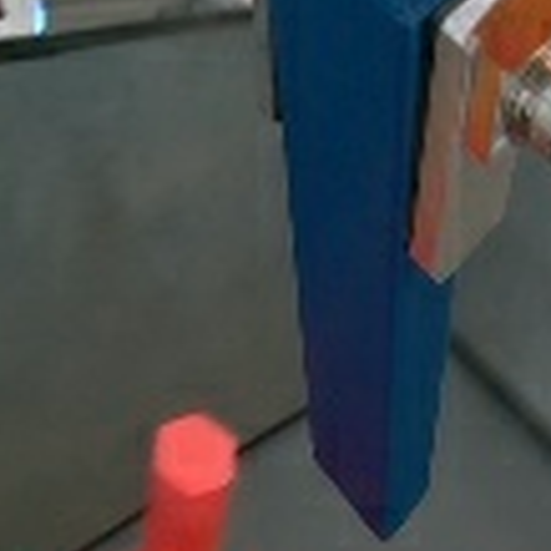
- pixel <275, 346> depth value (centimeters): 55
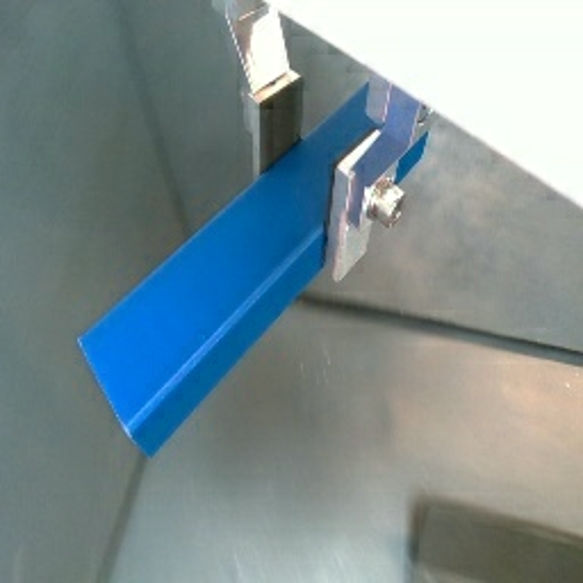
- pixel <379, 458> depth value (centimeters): 28
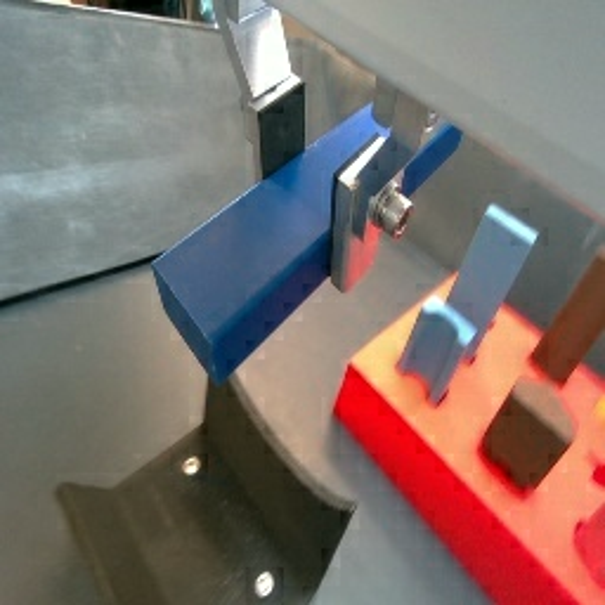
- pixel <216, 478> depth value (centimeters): 26
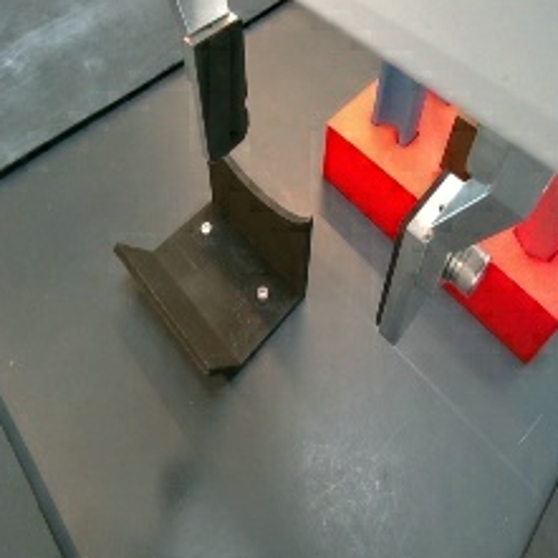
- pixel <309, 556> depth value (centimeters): 25
